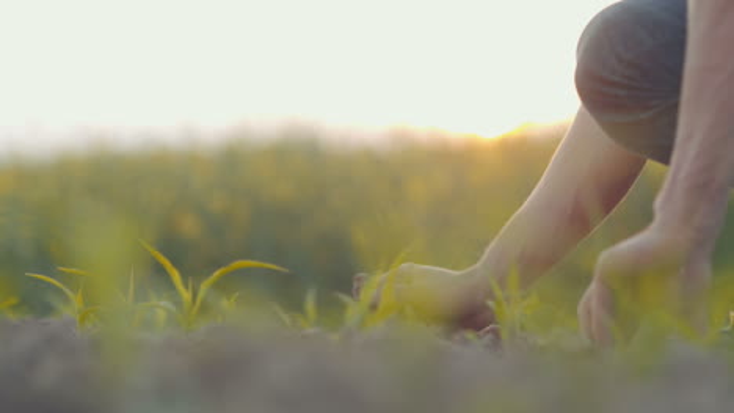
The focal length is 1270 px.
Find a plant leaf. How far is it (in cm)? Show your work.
Location: (225, 272)
Edge pixels: (196, 294), (273, 264)
Size in the image = √((273 - 196)² + (294 - 264)²) = 83 px
Actual size ≈ 9.4 cm
Distance = focal length · actual size / size in the image = 1270 · 9.4 / 83 = 143.8 cm
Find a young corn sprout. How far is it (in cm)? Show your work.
Location: (199, 291)
Edge pixels: (176, 288), (287, 270)
Size in the image = √((287 - 176)² + (288 - 270)²) = 112 px
Actual size ≈ 13.2 cm
Distance = focal length · actual size / size in the image = 1270 · 13.2 / 112 = 149.7 cm
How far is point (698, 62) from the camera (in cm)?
128.1
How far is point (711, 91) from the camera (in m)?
1.267
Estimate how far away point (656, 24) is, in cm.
159.1
